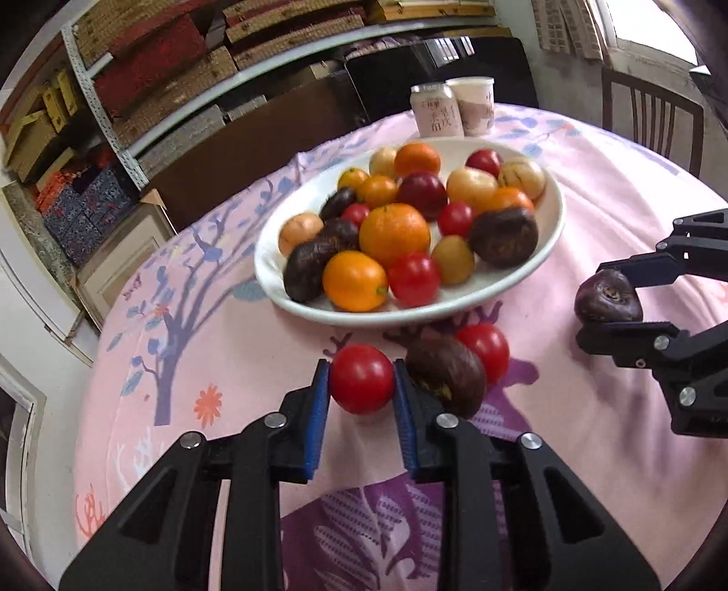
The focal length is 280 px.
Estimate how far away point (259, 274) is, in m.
0.19
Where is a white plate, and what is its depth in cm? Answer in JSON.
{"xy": [468, 296], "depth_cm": 12.2}
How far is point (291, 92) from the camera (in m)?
0.82
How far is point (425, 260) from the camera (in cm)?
15.1
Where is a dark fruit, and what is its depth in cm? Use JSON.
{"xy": [504, 238], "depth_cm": 13.8}
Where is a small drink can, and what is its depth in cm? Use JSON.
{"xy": [433, 103], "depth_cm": 28.9}
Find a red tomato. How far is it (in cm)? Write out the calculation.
Pixel: (360, 374)
Edge pixels: (361, 344), (361, 414)
Size in pixels = 414 - 344 = 70 px
Real size ≈ 2.9 cm
Distance = focal length · real size / size in pixels = 280 · 2.9 / 70 = 11.6 cm
